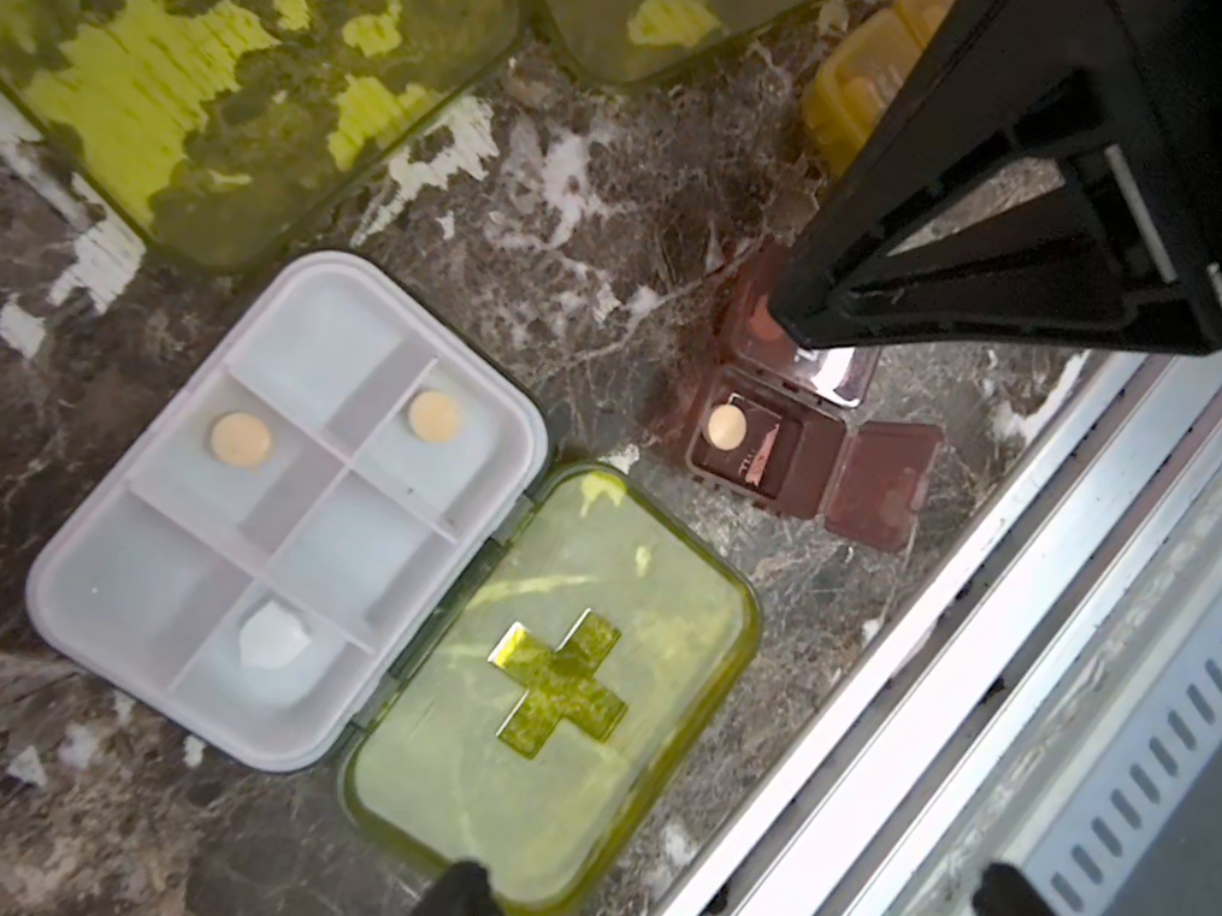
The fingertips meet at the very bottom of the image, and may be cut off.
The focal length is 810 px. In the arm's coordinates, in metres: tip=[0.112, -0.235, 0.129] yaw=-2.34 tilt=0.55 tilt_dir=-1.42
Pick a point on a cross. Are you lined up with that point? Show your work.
Cross: pixel (558, 691)
Going straight down, the gripper lands at: (569, 639)
Gap right in the picture ≈ -0.002 m
Gap up in the picture ≈ -0.012 m
Picture right, in the arm's axes = (cos(yaw), sin(yaw)) = (cos(-2.34), sin(-2.34)) = (-0.696, -0.718)
Picture up, in the arm's axes = (-sin(yaw), cos(yaw)) = (0.718, -0.696)
Move = gap right × picture right + gap up × picture up = -0.002 × (-0.696, -0.718) + (-0.012) × (0.718, -0.696) = (-0.007, 0.010) m
Target = tip + move = (0.112, -0.235) + (-0.007, 0.010) = (0.105, -0.225) m
Distance to move = √((-0.007)² + 0.010²) = 0.012 m
Lined up (within 0.02 m)? 0.012 < 0.02, so yes
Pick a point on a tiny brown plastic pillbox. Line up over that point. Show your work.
Tiny brown plastic pillbox: pixel (765, 459)
Going straight down, the gripper lands at: (569, 639)
Gap right in the picture ≈ 0.047 m
Gap up in the picture ≈ 0.044 m
Picture right, in the arm's axes = (cos(yaw), sin(yaw)) = (cos(-2.34), sin(-2.34)) = (-0.696, -0.718)
Picture up, in the arm's axes = (-sin(yaw), cos(yaw)) = (0.718, -0.696)
Move = gap right × picture right + gap up × picture up = 0.047 × (-0.696, -0.718) + 0.044 × (0.718, -0.696) = (-0.001, -0.064) m
Target = tip + move = (0.112, -0.235) + (-0.001, -0.064) = (0.111, -0.299) m
Distance to move = √((-0.001)² + (-0.064)²) = 0.064 m
Already lined up (within 0.02 m)? 0.064 ≥ 0.02, so no
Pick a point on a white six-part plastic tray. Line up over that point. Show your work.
White six-part plastic tray: pixel (283, 510)
Going straight down, the gripper lands at: (569, 639)
Gap right in the picture ≈ -0.061 m
Gap up in the picture ≈ 0.036 m
Picture right, in the arm's axes = (cos(yaw), sin(yaw)) = (cos(-2.34), sin(-2.34)) = (-0.696, -0.718)
Picture up, in the arm's axes = (-sin(yaw), cos(yaw)) = (0.718, -0.696)
Move = gap right × picture right + gap up × picture up = -0.061 × (-0.696, -0.718) + 0.036 × (0.718, -0.696) = (0.068, 0.019) m
Target = tip + move = (0.112, -0.235) + (0.068, 0.019) = (0.180, -0.216) m
Distance to move = √(0.068² + 0.019²) = 0.071 m
Already lined up (within 0.02 m)? 0.071 ≥ 0.02, so no
